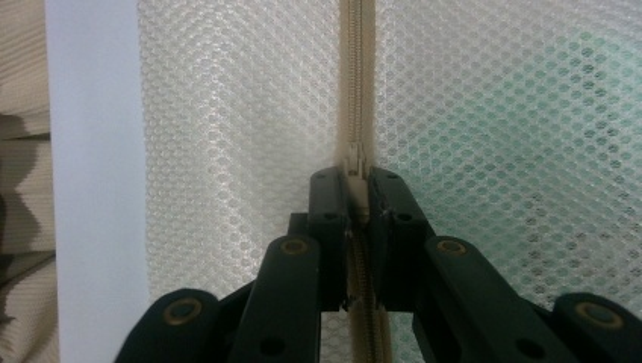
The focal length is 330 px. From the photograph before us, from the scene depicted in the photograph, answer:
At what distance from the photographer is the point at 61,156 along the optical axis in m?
0.127

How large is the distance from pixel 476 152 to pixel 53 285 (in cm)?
24.7

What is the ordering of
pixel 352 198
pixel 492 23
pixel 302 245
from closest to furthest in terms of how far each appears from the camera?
pixel 302 245, pixel 352 198, pixel 492 23

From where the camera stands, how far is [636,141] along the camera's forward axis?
111 mm

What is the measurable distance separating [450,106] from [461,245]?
64mm

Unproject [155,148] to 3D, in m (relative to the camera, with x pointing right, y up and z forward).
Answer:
(-0.062, 0.012, 0.124)

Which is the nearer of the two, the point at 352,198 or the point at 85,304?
the point at 352,198

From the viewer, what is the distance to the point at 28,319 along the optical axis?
0.202m

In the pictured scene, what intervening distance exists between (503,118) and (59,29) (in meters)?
0.169

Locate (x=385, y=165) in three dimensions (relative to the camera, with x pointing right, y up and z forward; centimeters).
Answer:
(2.0, 0.5, 10.1)

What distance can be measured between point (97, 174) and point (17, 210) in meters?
0.134

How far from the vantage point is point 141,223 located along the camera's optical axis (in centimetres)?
12.7

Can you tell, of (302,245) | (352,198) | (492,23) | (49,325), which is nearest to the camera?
(302,245)

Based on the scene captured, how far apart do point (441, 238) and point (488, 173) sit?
5.7 cm

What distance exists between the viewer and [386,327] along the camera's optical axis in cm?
9.4

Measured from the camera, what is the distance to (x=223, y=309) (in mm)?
61

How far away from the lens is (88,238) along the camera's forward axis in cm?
12.8

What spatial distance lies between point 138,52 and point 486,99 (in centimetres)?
13.0

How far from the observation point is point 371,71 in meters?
0.102

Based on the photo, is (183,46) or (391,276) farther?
(183,46)

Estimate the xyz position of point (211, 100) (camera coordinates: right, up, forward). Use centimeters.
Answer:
(-3.9, 2.9, 11.9)

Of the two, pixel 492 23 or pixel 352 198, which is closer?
pixel 352 198

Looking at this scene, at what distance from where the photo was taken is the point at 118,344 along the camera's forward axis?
0.422 feet
